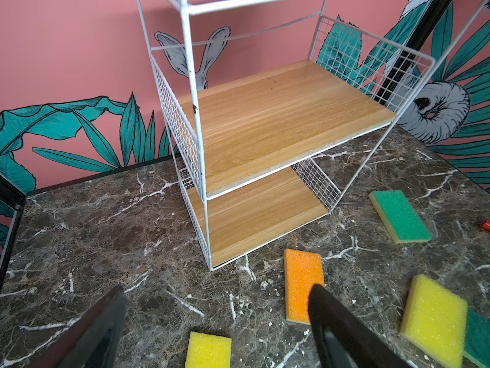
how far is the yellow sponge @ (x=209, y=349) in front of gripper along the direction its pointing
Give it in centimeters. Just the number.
11.8
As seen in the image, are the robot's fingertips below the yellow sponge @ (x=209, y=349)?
no
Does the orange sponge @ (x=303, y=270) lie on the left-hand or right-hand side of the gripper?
right
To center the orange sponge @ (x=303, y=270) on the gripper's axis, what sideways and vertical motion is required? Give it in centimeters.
17.4 to the right, then 23.9 down
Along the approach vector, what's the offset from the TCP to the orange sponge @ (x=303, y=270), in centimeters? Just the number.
21.6
